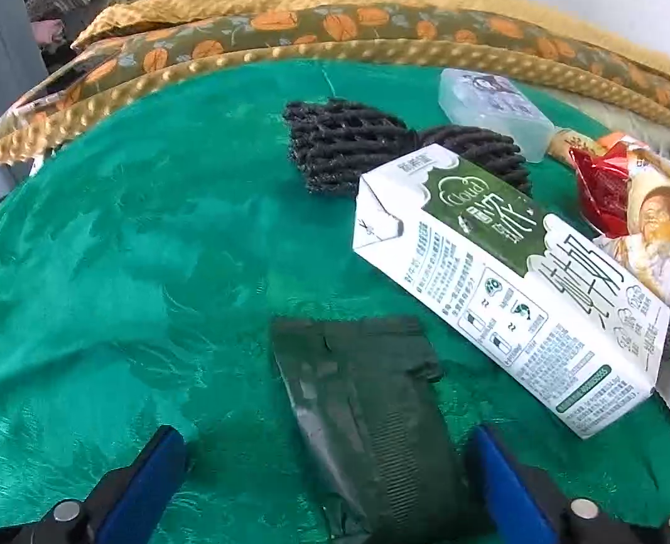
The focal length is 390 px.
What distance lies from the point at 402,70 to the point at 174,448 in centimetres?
36.4

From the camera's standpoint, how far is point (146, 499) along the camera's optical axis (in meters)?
0.074

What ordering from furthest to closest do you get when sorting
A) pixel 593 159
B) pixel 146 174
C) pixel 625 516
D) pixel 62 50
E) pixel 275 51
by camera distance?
pixel 62 50, pixel 275 51, pixel 146 174, pixel 593 159, pixel 625 516

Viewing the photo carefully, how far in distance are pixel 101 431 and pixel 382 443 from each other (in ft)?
0.313

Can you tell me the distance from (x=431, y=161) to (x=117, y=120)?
27.4cm

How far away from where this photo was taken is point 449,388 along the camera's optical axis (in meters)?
0.121

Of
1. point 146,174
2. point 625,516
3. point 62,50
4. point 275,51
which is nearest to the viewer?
point 625,516

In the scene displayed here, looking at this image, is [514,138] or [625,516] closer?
[625,516]

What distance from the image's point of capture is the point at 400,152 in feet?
0.550

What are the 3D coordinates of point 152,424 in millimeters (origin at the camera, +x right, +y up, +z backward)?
(-61, -49, -110)

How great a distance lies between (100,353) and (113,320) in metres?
0.016

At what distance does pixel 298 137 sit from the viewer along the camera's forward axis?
17.2cm

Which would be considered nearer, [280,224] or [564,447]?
[564,447]

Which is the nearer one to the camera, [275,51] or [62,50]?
[275,51]

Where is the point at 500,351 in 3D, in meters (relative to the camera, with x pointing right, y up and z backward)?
(0.056, -0.026, -0.120)

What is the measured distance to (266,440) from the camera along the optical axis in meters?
0.109

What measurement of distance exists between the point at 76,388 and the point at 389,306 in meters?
0.124

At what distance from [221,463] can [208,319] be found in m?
0.056

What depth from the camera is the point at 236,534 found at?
8.8 centimetres

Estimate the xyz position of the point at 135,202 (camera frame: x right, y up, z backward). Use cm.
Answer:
(-11.0, 4.2, -19.3)

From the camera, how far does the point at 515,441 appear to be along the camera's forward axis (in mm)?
107

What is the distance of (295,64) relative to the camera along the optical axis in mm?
319

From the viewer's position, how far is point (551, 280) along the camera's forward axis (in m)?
0.102
